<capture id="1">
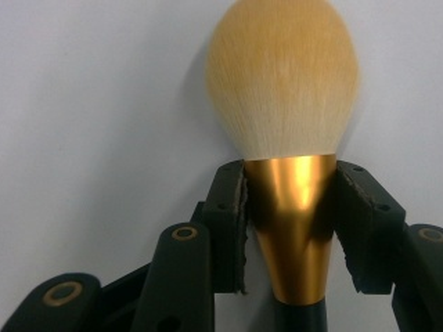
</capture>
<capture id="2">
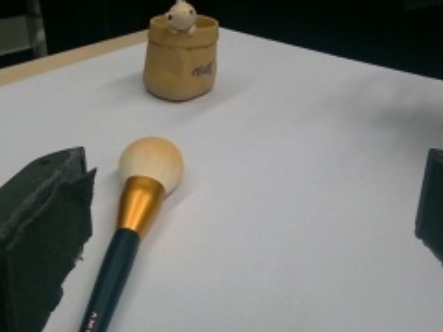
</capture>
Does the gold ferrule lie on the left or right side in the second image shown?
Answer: left
